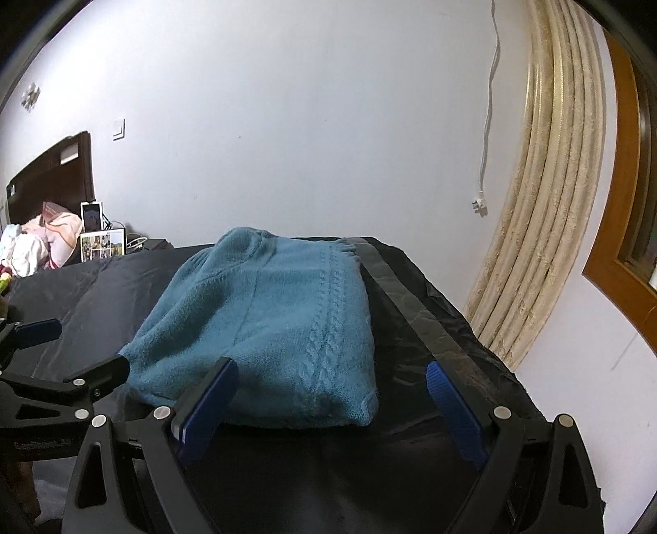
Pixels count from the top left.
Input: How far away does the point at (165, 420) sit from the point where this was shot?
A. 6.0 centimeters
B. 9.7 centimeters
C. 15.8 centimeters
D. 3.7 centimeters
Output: A. 6.0 centimeters
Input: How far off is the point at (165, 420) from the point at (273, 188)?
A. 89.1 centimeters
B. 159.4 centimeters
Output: A. 89.1 centimeters
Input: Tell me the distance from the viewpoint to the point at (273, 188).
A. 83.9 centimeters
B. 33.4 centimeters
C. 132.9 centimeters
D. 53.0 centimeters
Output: A. 83.9 centimeters
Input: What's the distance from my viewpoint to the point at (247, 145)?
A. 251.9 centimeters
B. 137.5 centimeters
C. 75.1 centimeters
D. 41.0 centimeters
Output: C. 75.1 centimeters
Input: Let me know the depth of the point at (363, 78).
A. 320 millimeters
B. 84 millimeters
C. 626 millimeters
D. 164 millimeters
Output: C. 626 millimeters
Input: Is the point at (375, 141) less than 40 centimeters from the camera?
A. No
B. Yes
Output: A. No
